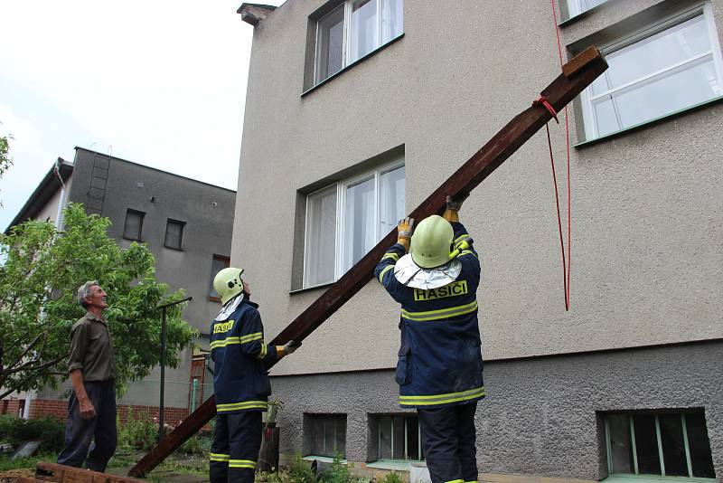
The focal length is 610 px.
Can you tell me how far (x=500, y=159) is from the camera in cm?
378

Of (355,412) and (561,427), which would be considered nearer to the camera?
(561,427)

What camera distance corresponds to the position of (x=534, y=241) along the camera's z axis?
516 cm

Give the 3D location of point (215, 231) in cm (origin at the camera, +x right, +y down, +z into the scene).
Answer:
(-515, -37, 2138)

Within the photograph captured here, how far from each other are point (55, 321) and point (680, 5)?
8.23m

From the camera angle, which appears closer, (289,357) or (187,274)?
(289,357)

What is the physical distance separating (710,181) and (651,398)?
1.58 m

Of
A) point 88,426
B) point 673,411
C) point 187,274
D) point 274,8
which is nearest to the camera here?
point 673,411

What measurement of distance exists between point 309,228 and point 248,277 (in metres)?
1.13

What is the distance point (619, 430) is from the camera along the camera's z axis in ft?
14.6

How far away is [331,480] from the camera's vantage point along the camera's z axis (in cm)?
562

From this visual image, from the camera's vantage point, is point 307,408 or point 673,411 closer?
point 673,411

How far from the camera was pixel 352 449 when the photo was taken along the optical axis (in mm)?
6156

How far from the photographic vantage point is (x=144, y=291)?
353 inches

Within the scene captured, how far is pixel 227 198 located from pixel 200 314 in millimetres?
4523

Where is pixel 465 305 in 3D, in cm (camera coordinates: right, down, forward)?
(62, 38, 359)

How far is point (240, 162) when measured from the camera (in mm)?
9195

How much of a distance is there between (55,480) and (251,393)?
4.57 ft

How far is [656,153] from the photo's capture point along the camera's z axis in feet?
15.1

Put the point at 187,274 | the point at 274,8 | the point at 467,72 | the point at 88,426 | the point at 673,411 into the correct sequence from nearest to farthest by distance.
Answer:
the point at 673,411
the point at 88,426
the point at 467,72
the point at 274,8
the point at 187,274

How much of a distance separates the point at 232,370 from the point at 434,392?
1738 millimetres

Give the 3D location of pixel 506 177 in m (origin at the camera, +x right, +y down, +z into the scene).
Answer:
(1.33, -0.58, 5.54)

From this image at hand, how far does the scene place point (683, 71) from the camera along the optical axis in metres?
4.94
